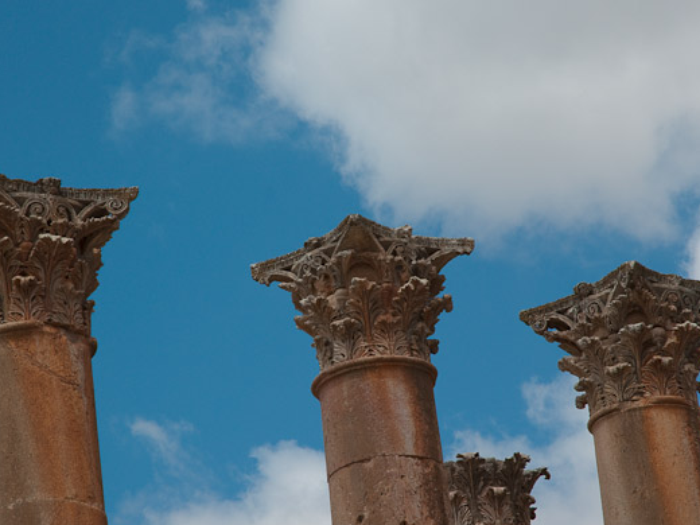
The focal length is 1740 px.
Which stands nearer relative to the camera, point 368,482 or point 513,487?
point 368,482

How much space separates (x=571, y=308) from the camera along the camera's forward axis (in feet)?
97.7

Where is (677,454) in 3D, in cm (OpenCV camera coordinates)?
(530, 310, 2814)

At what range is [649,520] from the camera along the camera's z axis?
27692mm

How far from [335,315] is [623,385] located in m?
5.70

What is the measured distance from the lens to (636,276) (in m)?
29.2

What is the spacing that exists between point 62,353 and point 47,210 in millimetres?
2014

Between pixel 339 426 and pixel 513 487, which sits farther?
pixel 513 487

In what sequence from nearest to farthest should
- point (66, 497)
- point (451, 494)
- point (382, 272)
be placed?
point (66, 497) < point (382, 272) < point (451, 494)

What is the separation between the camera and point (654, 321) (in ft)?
95.7

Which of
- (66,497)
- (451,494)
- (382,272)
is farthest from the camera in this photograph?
(451,494)

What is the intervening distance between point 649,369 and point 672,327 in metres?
0.83

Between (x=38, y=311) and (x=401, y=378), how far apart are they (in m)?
5.69

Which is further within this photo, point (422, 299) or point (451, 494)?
point (451, 494)

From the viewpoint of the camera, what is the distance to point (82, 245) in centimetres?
2372

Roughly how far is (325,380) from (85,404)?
4525mm

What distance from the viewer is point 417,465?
24.7 metres

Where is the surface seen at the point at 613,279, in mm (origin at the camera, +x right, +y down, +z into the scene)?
(4444, 284, 29374)

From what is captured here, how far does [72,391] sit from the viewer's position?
73.2 feet

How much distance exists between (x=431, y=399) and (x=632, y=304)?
508 cm

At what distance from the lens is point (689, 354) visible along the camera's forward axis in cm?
2947

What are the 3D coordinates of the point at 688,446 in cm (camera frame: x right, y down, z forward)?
(551, 299, 2833)

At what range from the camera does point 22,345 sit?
22415 mm
